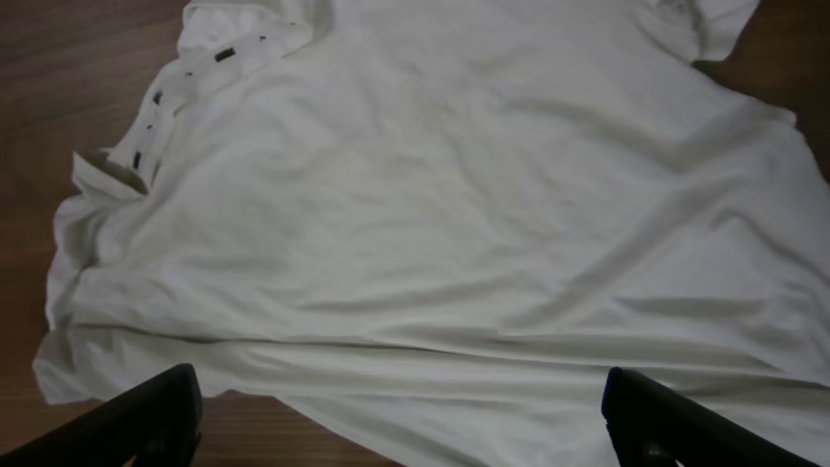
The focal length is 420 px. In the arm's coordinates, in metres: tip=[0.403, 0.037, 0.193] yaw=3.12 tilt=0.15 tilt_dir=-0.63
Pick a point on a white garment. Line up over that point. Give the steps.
White garment: pixel (454, 208)
Spot straight below the gripper: (449, 183)
Error right in the picture ≈ 0.004 m
Error up in the picture ≈ -0.018 m
Picture right, in the arm's axes = (cos(yaw), sin(yaw)) = (cos(3.12), sin(3.12)) = (-1.000, 0.022)
Picture up, in the arm's axes = (-sin(yaw), cos(yaw)) = (-0.022, -1.000)
Move = error right * picture right + error up * picture up = 0.004 * (-1.000, 0.022) + (-0.018) * (-0.022, -1.000) = (-0.004, 0.018) m
New position = tip + move = (0.403, 0.037) + (-0.004, 0.018) = (0.399, 0.055) m
Length of the move = sqrt((-0.004)^2 + 0.018^2) = 0.018 m
Already lined up (within 0.02 m)? 0.018 < 0.02, so yes
